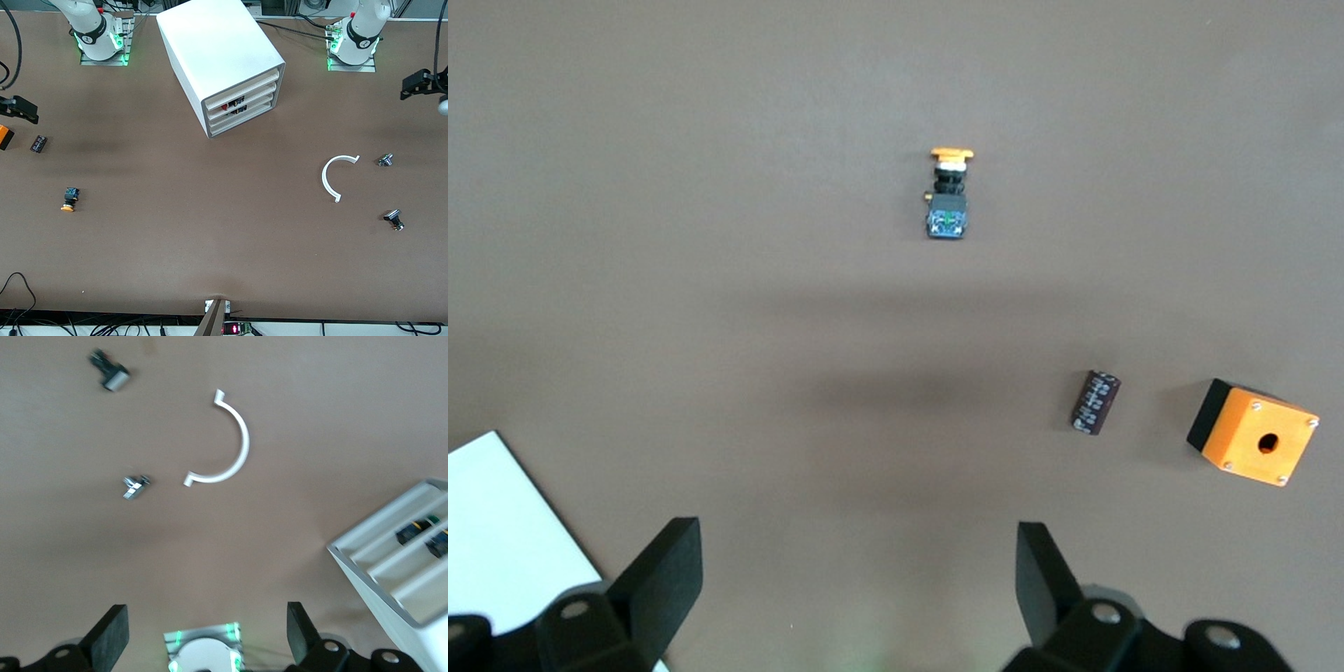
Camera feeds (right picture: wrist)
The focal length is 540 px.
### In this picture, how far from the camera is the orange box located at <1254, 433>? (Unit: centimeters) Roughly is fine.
52 cm

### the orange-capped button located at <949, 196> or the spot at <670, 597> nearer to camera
the spot at <670, 597>

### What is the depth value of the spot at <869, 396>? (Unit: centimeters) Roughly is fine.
57 cm

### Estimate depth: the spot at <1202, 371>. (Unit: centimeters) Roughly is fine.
57 cm

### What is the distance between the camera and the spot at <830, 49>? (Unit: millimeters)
486 mm

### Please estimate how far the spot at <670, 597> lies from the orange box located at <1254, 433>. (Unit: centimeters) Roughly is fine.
56 cm

